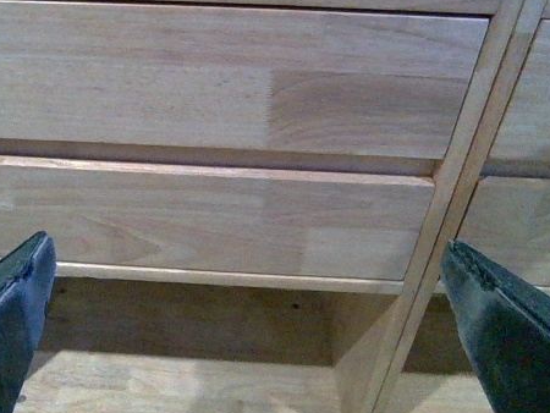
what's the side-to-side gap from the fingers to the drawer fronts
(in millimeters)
Left by 48 millimetres

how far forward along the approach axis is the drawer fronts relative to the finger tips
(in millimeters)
316 millimetres

